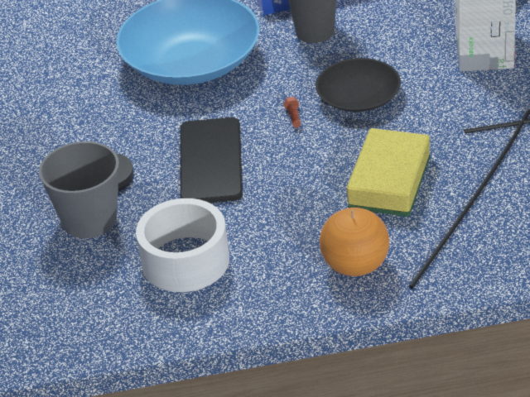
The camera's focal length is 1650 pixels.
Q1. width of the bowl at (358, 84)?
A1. Roughly 0.10 m.

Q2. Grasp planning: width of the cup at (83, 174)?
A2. Just about 0.08 m.

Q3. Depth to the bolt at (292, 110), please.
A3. Estimated at 1.91 m.

